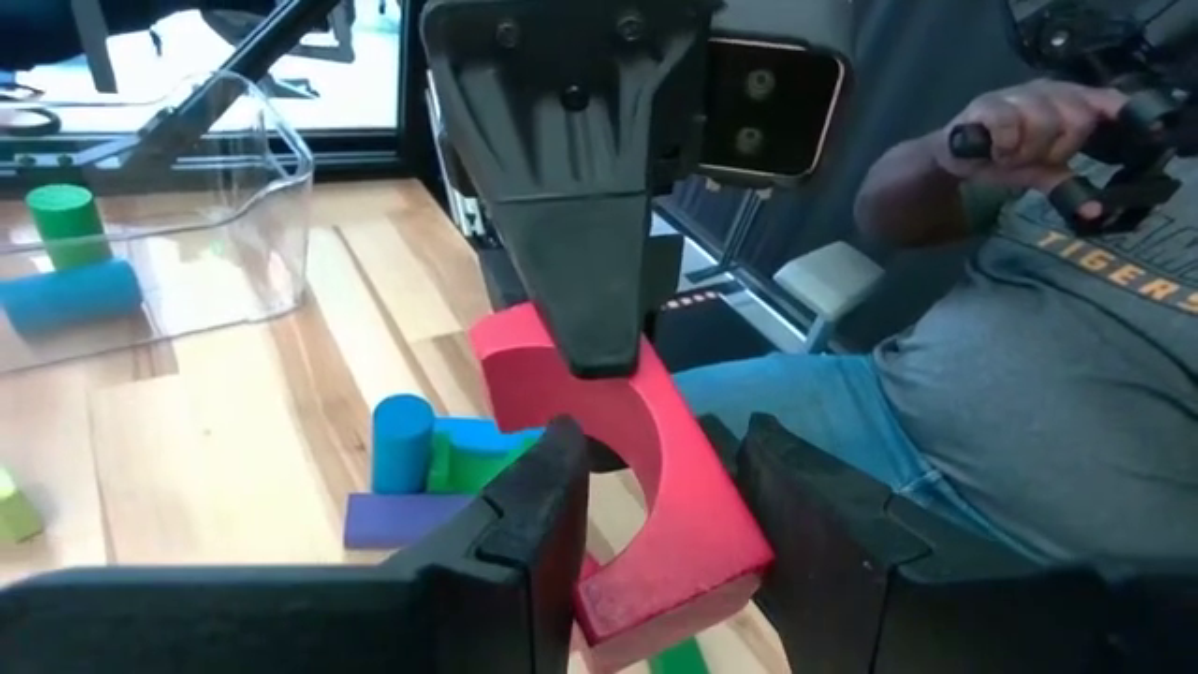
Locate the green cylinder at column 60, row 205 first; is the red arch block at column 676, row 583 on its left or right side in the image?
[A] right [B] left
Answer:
A
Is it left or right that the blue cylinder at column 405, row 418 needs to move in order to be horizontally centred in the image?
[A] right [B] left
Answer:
A
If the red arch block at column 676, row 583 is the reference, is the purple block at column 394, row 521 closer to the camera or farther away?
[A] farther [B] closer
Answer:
A
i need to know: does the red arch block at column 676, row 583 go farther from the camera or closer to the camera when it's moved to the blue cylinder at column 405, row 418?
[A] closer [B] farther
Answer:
B
